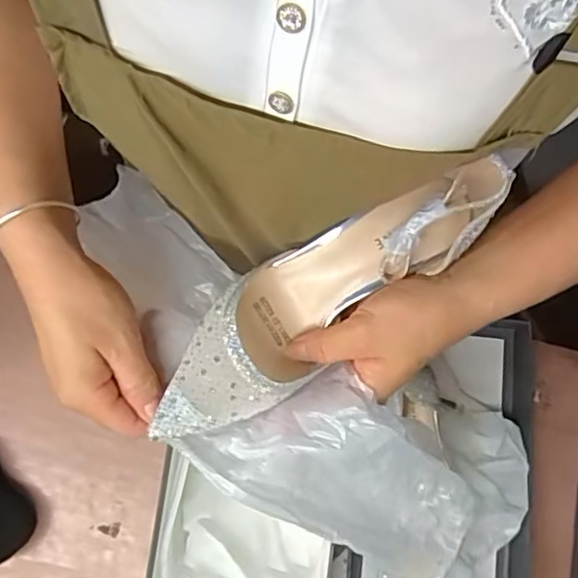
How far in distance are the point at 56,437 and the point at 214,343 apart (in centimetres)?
33.7

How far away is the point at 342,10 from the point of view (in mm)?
226

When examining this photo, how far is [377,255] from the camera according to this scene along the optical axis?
374 millimetres

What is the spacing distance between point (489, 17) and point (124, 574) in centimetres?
58.0

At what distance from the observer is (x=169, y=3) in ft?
0.785

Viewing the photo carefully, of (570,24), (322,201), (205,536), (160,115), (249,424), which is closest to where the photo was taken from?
(570,24)

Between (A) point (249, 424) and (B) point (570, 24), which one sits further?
(A) point (249, 424)

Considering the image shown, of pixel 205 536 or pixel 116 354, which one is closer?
pixel 116 354

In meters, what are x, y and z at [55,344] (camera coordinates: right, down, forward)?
(-0.130, 0.031, 0.331)

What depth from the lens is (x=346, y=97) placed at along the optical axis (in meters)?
0.257

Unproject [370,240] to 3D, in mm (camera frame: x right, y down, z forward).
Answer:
(51, -31, 373)

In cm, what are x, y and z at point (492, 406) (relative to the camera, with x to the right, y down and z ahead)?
(21.1, 12.2, 61.7)

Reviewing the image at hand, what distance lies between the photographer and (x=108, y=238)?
457 mm

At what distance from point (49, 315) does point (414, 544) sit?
29.1cm

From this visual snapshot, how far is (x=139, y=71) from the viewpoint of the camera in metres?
0.263

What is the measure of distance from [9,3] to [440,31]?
272mm

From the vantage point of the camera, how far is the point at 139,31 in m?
0.252

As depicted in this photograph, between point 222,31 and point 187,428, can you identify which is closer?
point 222,31

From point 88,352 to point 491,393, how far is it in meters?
0.442

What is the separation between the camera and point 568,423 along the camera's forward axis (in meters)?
0.624

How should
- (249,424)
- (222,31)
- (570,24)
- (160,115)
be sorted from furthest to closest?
(249,424) → (160,115) → (222,31) → (570,24)

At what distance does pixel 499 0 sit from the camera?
0.696ft

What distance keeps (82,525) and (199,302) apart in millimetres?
336
